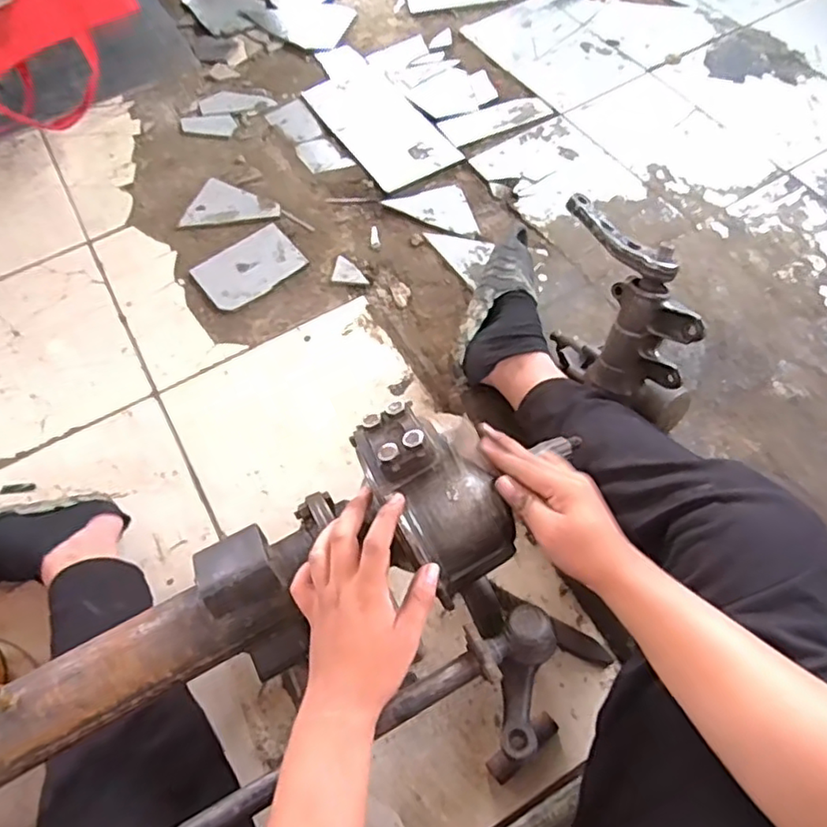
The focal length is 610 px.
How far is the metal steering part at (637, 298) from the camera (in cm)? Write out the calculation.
Opposite edges: (577, 193), (668, 431)
Physical size ~ 36.2 cm
Size in the image = sqrt((668 - 577)**2 + (431 - 193)**2) = 255 px
Depth = focal length * physical size / size in the image = 610 * 36.2 / 255 = 86.6 cm
